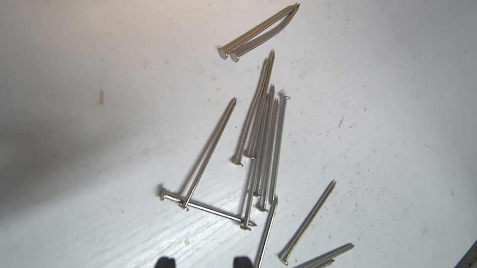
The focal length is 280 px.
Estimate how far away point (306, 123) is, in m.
0.217
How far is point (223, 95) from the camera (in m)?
0.185
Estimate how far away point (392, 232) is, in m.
0.262
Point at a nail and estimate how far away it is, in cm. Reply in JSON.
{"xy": [285, 252], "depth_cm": 20.3}
